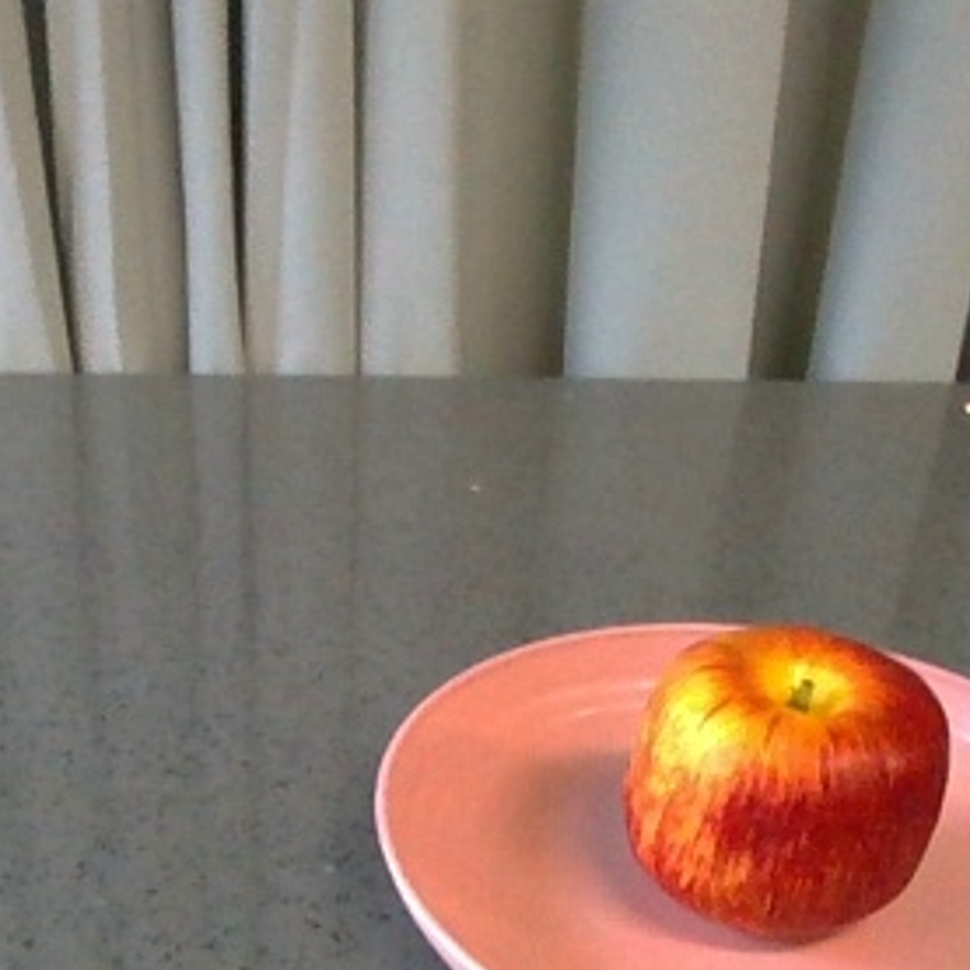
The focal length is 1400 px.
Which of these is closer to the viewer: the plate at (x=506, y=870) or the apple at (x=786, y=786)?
The apple.
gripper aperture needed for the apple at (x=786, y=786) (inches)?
~2.7 in.
